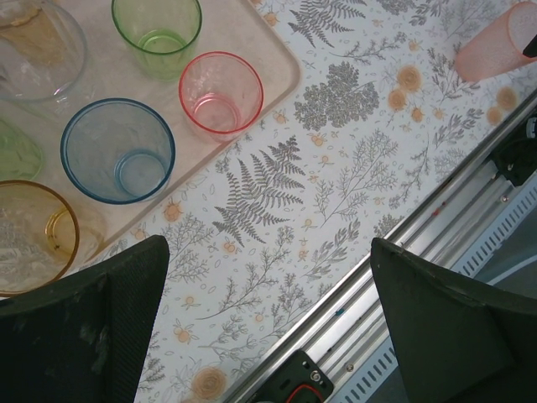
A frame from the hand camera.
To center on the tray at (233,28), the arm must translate left.
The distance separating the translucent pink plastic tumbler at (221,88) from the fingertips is 0.30 m.
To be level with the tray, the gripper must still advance 0.36 m.
